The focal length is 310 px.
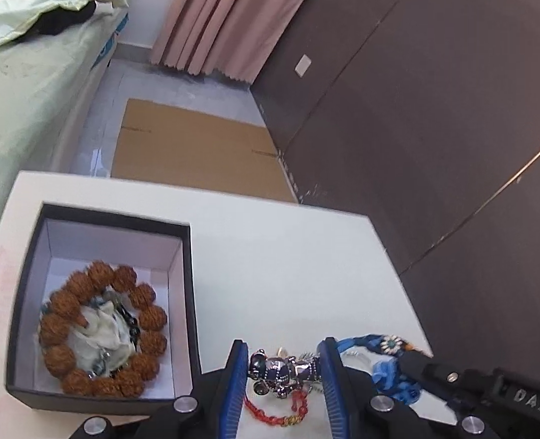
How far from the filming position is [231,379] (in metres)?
0.082

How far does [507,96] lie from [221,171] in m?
0.939

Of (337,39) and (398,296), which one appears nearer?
(398,296)

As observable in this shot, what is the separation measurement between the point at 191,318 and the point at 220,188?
89.9 centimetres

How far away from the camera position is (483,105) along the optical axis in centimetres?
58.7

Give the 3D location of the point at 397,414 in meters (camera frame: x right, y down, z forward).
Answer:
(0.032, 0.048, 0.060)

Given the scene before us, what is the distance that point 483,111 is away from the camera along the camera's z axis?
23.11 inches

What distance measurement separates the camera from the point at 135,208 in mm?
263

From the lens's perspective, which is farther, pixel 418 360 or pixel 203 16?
pixel 203 16

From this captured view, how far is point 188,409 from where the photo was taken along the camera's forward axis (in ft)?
0.214

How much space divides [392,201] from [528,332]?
1.652ft

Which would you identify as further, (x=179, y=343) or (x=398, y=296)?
(x=398, y=296)

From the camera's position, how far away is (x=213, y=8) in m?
1.211

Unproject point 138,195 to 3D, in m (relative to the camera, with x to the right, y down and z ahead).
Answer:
(-0.125, -0.026, 0.273)

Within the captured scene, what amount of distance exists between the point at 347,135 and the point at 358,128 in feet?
0.170

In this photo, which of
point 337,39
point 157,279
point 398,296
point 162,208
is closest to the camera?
point 157,279

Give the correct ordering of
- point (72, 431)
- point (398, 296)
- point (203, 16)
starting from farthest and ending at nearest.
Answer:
1. point (203, 16)
2. point (398, 296)
3. point (72, 431)

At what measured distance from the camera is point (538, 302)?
0.429 m

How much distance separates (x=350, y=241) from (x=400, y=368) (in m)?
0.223

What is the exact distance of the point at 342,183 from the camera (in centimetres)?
99.8

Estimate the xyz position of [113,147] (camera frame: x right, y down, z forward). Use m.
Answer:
(-0.534, -0.264, 0.940)

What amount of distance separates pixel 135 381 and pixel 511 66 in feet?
2.948

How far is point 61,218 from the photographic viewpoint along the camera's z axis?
0.544 feet
